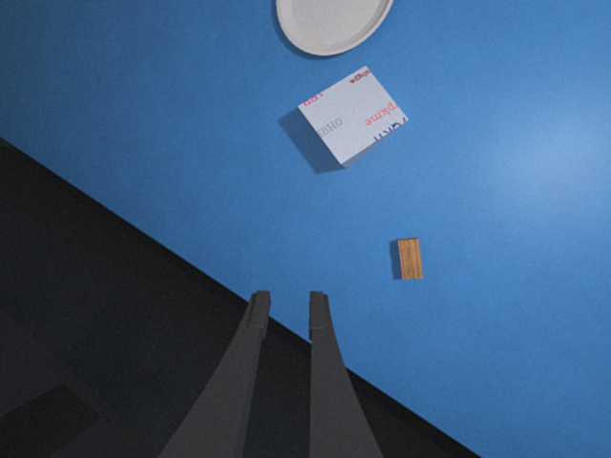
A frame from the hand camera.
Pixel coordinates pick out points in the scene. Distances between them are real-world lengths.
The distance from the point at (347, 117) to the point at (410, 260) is 18.9 cm.
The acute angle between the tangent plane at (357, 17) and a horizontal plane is 0 degrees.
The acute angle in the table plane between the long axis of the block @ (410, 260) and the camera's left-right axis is 82 degrees.
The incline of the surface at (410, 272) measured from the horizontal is 0 degrees.
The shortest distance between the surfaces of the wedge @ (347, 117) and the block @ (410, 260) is 11.3 cm.
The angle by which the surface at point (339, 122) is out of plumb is 64 degrees.
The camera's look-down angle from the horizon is 72 degrees.
